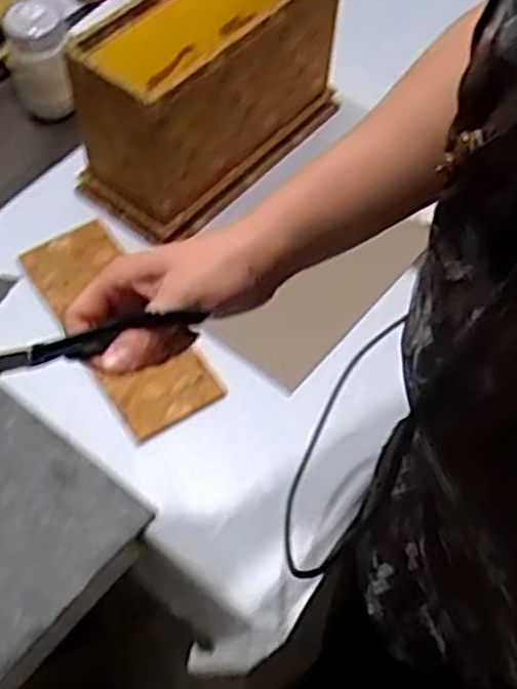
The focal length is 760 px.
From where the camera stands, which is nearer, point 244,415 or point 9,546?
point 9,546

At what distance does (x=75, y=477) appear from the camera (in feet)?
2.414

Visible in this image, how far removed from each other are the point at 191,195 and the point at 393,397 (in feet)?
1.102

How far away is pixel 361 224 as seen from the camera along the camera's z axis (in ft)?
1.573

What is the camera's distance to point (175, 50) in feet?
2.931

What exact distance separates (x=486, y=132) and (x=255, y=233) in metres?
0.198

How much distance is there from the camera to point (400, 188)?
1.553ft

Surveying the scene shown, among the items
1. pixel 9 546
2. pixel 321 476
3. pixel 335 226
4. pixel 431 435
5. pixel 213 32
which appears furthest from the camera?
pixel 213 32

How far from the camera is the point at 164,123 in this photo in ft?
2.556

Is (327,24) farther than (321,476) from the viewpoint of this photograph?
Yes

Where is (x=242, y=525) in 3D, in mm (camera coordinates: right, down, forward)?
(-15, 176, 729)

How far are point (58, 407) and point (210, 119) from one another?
349 millimetres

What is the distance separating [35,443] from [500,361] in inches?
22.76

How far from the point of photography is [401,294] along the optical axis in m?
0.847

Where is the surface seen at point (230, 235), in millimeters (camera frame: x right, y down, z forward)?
(-17, -63, 453)

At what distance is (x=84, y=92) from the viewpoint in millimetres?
808

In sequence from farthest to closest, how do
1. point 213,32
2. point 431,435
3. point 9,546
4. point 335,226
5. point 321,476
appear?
point 213,32 → point 321,476 → point 9,546 → point 335,226 → point 431,435

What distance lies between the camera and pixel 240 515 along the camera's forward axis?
0.734 metres

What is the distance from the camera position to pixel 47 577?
67.2 centimetres

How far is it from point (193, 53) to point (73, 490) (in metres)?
0.514

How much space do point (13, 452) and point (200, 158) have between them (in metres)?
0.384

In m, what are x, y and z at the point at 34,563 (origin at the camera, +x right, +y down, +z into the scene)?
(-0.206, 0.202, 0.680)
